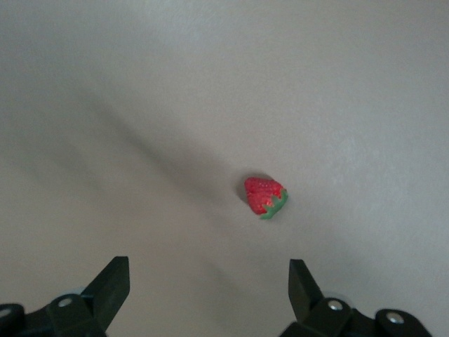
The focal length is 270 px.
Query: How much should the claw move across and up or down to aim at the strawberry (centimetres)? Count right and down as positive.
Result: (4.1, -3.9)
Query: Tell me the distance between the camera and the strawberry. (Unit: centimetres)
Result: 20.8
